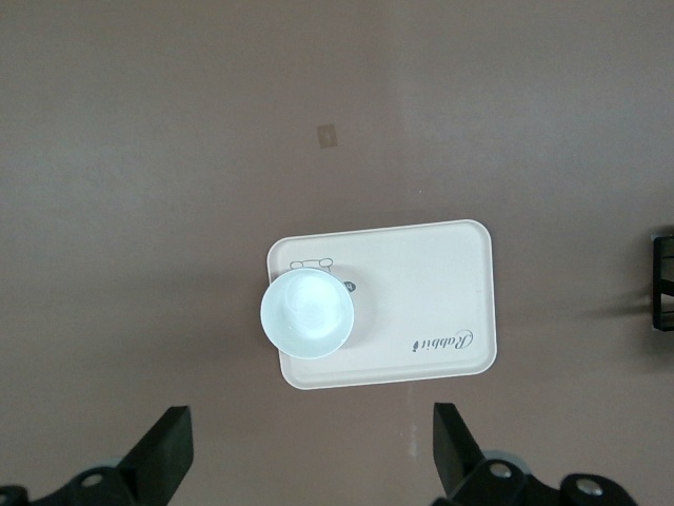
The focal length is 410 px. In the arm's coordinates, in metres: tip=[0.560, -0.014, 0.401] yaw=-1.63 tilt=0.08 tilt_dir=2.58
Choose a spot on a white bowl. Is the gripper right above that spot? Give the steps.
White bowl: pixel (308, 306)
Spot straight below the gripper: (344, 256)
Gap right in the picture ≈ -0.050 m
Gap up in the picture ≈ -0.065 m
Picture right, in the arm's axes = (cos(yaw), sin(yaw)) = (cos(-1.63), sin(-1.63)) = (-0.059, -0.998)
Picture up, in the arm's axes = (-sin(yaw), cos(yaw)) = (0.998, -0.059)
Move = gap right × picture right + gap up × picture up = -0.050 × (-0.059, -0.998) + (-0.065) × (0.998, -0.059) = (-0.062, 0.054) m
Target = tip + move = (0.560, -0.014) + (-0.062, 0.054) = (0.498, 0.040) m
Length of the move = √((-0.062)² + 0.054²) = 0.082 m
Lined up (within 0.02 m)? 0.082 ≥ 0.02, so no
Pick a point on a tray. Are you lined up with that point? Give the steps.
Tray: pixel (419, 279)
Spot straight below the gripper: (344, 256)
Gap right in the picture ≈ 0.104 m
Gap up in the picture ≈ -0.033 m
Picture right, in the arm's axes = (cos(yaw), sin(yaw)) = (cos(-1.63), sin(-1.63)) = (-0.059, -0.998)
Picture up, in the arm's axes = (-sin(yaw), cos(yaw)) = (0.998, -0.059)
Move = gap right × picture right + gap up × picture up = 0.104 × (-0.059, -0.998) + (-0.033) × (0.998, -0.059) = (-0.039, -0.102) m
Target = tip + move = (0.560, -0.014) + (-0.039, -0.102) = (0.521, -0.116) m
Length of the move = √((-0.039)² + (-0.102)²) = 0.109 m
Lined up (within 0.02 m)? 0.109 ≥ 0.02, so no
